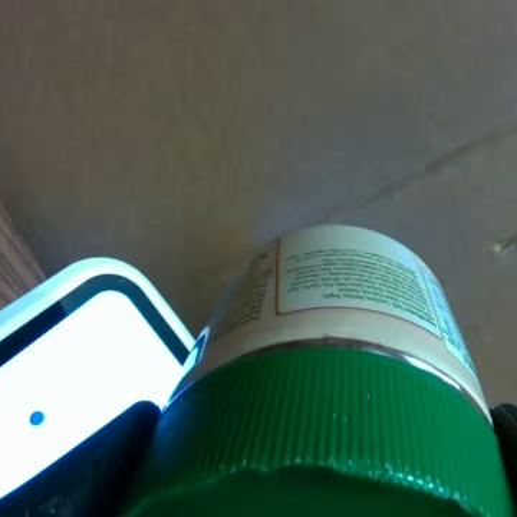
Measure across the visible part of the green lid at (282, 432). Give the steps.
Physical span ≈ 5.5 cm
Opposite edges: (155, 432), (491, 432)
Apparent span = 491 − 155 = 336 px
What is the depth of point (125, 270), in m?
0.178
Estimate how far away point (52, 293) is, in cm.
15.6
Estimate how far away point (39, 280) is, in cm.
24.8
